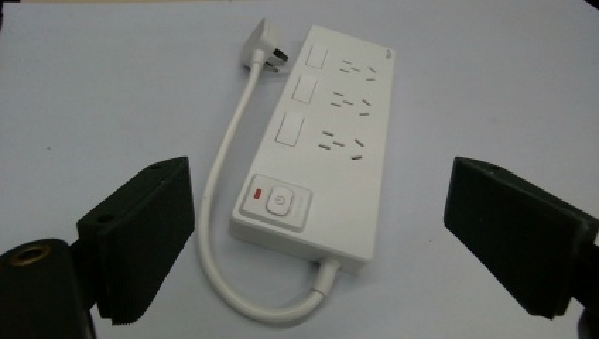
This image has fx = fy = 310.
To fit around the white plastic power strip at pixel <307, 206>, the fingers should spread 8 cm.
From the camera's viewpoint, the farther of the plug at pixel <260, 48> and the white plastic power strip at pixel <307, 206> is the plug.
